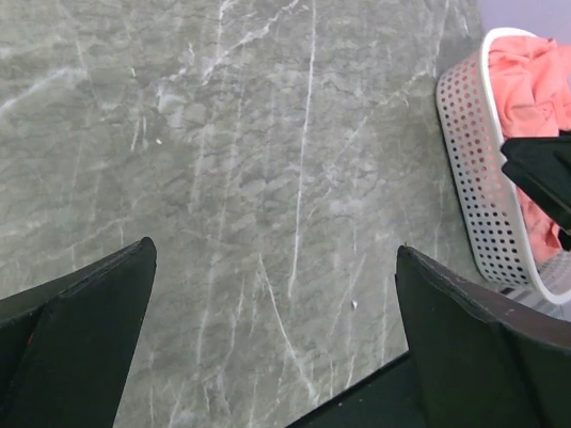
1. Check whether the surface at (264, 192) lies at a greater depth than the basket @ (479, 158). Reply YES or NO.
NO
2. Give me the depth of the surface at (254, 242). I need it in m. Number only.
0.363
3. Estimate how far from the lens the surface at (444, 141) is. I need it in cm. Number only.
55.8
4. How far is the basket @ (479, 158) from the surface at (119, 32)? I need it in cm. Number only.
41.4
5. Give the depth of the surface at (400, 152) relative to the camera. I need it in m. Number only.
0.498
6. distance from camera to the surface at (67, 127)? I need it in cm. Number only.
28.6
